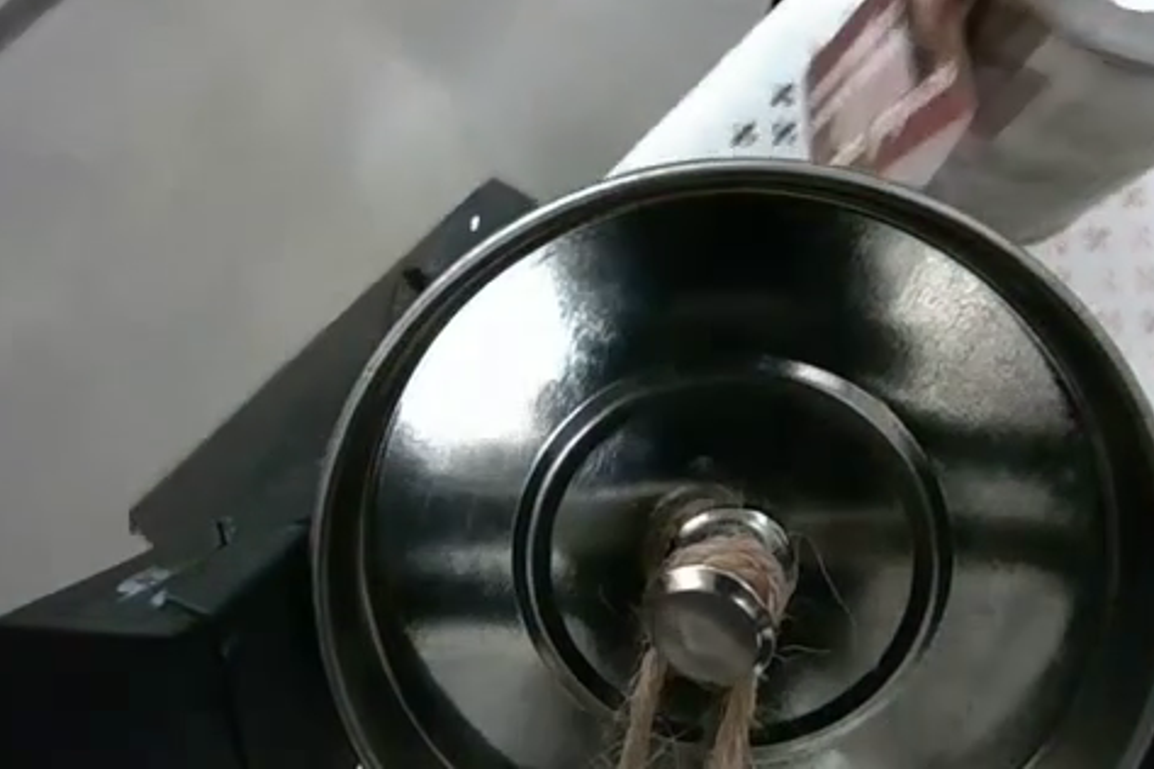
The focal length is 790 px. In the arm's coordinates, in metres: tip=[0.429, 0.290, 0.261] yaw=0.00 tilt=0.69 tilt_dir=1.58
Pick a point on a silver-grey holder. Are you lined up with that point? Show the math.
Silver-grey holder: at (746, 500)
Spot straight below the gripper: (714, 475)
Gap right in the picture ≈ 0.002 m
Gap up in the picture ≈ -0.006 m
Picture right, in the arm's axes = (cos(yaw), sin(yaw)) = (cos(0.00), sin(0.00)) = (1.000, 0.000)
Picture up, in the arm's axes = (-sin(yaw), cos(yaw)) = (0.000, 1.000)
Move = gap right * picture right + gap up * picture up = 0.002 * (1.000, 0.000) + (-0.006) * (0.000, 1.000) = (0.002, -0.006) m
Target = tip + move = (0.429, 0.290) + (0.002, -0.006) = (0.431, 0.284) m
Distance to move = sqrt(0.002^2 + (-0.006)^2) = 0.006 m
Lined up (within 0.02 m)? 0.006 < 0.02, so yes
